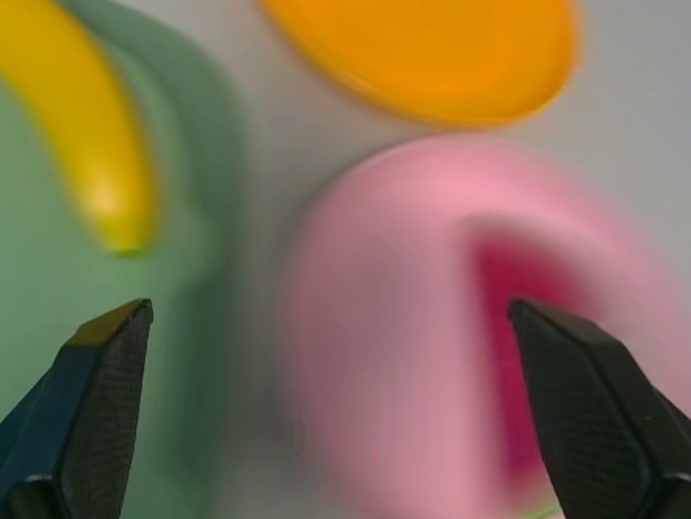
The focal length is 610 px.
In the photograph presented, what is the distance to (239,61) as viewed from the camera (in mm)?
288

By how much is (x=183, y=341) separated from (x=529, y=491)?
16.2 cm

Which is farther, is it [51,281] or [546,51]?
[546,51]

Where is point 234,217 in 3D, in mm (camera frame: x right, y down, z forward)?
(-48, -18, 259)

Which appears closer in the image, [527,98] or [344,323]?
[344,323]

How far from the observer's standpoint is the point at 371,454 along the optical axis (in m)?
0.245

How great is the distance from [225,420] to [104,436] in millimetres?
141

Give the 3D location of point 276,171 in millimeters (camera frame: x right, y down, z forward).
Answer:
(-32, -40, 277)

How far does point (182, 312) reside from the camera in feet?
0.768

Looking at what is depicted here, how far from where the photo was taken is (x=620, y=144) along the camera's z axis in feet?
1.244

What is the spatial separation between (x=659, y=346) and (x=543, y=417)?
25.4cm

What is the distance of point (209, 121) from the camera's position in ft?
0.883

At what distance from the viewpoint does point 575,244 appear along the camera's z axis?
0.328m

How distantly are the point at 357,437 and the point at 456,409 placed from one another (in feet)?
0.167

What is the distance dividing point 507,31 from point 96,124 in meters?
0.248

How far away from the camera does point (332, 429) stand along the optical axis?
0.786 ft

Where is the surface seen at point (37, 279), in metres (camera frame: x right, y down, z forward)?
(-0.113, 0.007, 0.214)

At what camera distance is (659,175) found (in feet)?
1.261

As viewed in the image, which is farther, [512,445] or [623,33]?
[623,33]

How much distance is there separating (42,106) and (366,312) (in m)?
0.155

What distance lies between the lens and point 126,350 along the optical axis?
0.349ft
